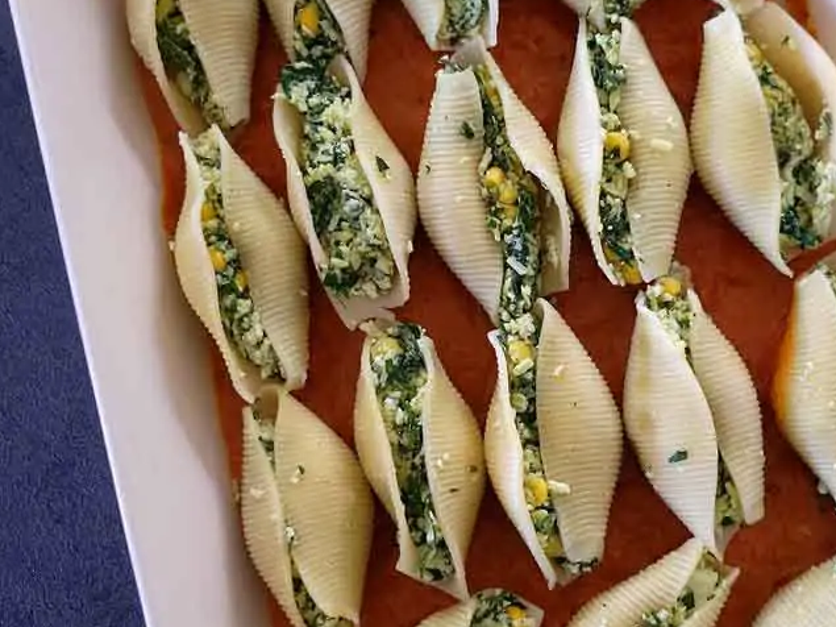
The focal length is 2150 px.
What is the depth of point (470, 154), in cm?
53.2
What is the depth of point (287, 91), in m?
0.532
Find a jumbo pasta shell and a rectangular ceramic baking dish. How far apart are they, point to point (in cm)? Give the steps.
Jumbo pasta shell: at (437, 460), depth ≈ 51.4 cm
Rectangular ceramic baking dish: at (145, 354), depth ≈ 50.3 cm
Difference across the image ≈ 7.3 cm
Depth difference = 51.4 - 50.3 = 1.1 cm
Straight-line distance = sqrt(difference across the image^2 + depth difference^2) = sqrt(7.3^2 + 1.1^2) = 7.4 cm
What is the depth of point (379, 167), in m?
0.526
